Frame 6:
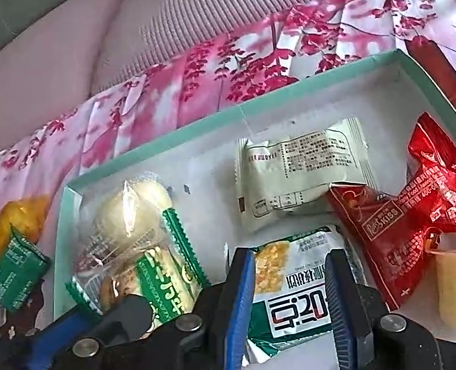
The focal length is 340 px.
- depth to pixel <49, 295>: 0.27 m
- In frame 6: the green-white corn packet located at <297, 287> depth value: 0.16 m
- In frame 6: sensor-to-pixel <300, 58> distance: 0.27 m
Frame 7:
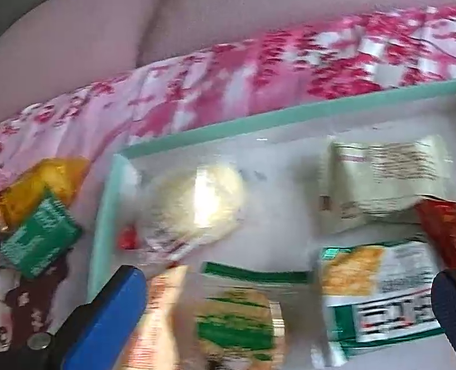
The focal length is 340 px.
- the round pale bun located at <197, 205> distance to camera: 0.19 m
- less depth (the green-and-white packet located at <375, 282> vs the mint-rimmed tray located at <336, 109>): The green-and-white packet
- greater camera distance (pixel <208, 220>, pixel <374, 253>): Pixel <208, 220>
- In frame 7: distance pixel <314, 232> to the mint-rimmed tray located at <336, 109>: 0.09 m
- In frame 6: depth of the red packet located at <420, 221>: 0.13 m
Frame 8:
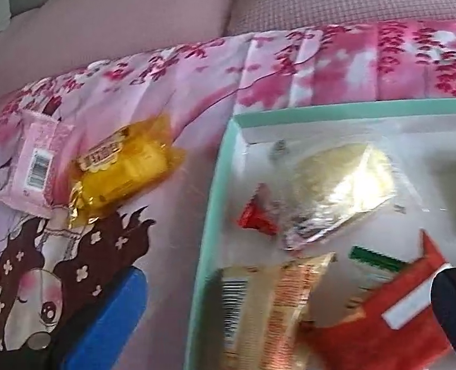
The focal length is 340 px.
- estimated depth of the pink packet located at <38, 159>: 0.29 m
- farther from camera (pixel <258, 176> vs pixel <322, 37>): Pixel <322, 37>
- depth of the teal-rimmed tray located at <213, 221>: 0.20 m
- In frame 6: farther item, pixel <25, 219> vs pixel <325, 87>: Pixel <25, 219>
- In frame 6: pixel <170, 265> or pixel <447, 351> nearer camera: Pixel <447, 351>
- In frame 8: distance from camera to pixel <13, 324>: 0.24 m
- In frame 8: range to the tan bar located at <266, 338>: 0.14 m
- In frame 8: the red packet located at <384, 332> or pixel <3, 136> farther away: Pixel <3, 136>
